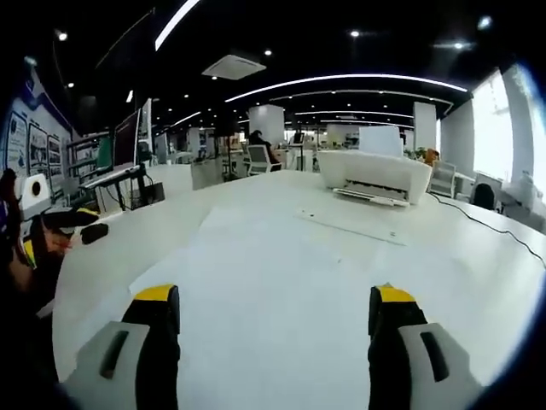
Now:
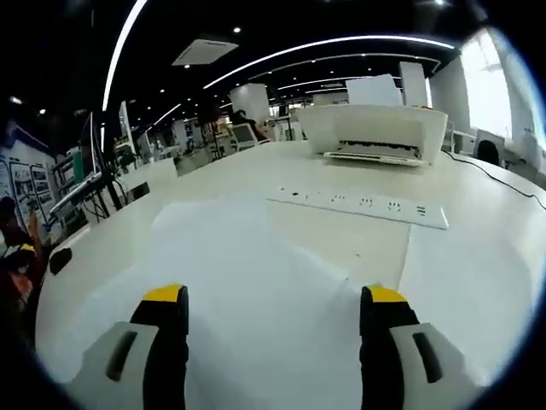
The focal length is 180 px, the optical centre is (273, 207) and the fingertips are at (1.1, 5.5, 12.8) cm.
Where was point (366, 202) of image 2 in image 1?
[359, 227]
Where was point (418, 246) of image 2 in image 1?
[390, 260]
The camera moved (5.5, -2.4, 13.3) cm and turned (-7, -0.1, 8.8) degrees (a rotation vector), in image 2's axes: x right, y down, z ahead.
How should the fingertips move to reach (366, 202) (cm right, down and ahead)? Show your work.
Same point in image 1: (359, 227)
Lens distortion: too large to triangulate
Estimated depth ≈ 22.8 cm
Right of the camera ≈ 13.0 cm
Down from the camera ≈ -0.7 cm
From the fingertips = (right, down, depth) - fingertips = (13.0, -0.7, 22.8) - (1.1, 5.5, 12.8) = (11.9, -6.2, 10.0) cm
Between the fingers? no
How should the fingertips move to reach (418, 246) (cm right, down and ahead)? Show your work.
Same point in image 1: (390, 260)
Lens distortion: too large to triangulate
Estimated depth ≈ 13.5 cm
Right of the camera ≈ 14.6 cm
Down from the camera ≈ 3.9 cm
From the fingertips = (right, down, depth) - fingertips = (14.6, 3.9, 13.5) - (1.1, 5.5, 12.8) = (13.5, -1.6, 0.7) cm
Between the fingers? no
